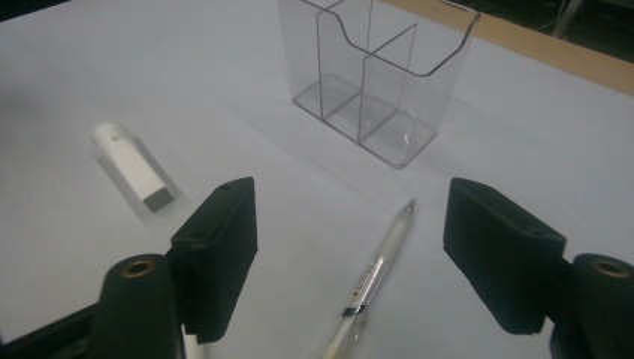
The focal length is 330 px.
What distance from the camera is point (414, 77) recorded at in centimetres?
18.7

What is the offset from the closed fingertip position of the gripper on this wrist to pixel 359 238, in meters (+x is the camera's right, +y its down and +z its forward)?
(0.020, 0.033, 0.106)

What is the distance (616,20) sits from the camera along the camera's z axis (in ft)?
5.391

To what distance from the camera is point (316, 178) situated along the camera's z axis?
25.1 centimetres

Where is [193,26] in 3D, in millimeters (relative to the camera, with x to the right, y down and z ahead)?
(-152, -190, 400)

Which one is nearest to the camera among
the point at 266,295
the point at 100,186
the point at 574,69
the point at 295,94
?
the point at 266,295

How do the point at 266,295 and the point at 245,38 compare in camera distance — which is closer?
the point at 266,295

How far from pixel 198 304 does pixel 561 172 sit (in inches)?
11.08

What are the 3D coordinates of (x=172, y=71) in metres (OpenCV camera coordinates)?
(-0.153, -0.115, 0.344)

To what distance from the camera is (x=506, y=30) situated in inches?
15.98

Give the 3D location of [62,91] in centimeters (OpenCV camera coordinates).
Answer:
(-25.7, -8.8, 32.5)

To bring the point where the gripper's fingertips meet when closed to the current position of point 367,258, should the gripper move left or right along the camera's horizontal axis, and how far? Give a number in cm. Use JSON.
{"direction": "right", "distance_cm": 2.4}

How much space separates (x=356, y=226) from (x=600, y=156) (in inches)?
8.19

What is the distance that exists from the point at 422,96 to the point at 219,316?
6.84 inches

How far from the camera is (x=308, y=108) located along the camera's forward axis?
293 mm

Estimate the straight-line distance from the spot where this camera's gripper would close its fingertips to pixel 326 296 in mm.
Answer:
106

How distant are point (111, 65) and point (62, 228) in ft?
0.680

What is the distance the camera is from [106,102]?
315mm

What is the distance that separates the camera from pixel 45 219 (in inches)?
9.21

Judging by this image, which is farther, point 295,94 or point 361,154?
point 295,94

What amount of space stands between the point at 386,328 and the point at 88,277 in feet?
0.618

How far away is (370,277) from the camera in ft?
0.659

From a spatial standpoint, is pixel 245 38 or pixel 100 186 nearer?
pixel 100 186

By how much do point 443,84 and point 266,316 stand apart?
0.603 ft

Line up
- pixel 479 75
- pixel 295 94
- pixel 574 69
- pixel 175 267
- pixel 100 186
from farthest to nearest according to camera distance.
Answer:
pixel 574 69 > pixel 479 75 > pixel 295 94 > pixel 100 186 > pixel 175 267

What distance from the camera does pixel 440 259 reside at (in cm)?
20.9

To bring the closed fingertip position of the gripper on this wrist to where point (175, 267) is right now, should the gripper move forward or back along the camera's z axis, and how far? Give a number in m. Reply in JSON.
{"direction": "back", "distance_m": 0.047}
